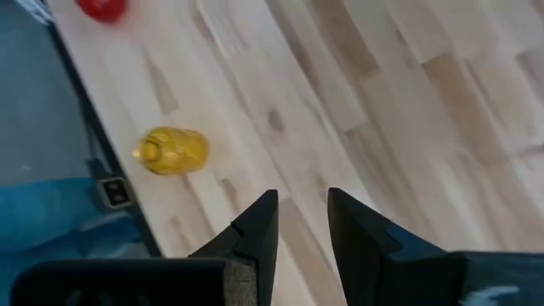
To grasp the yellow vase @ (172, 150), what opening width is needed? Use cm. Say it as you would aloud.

six centimetres

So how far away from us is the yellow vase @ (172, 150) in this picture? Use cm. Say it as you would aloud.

thirty-three centimetres

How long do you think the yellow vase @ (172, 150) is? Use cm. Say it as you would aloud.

ten centimetres

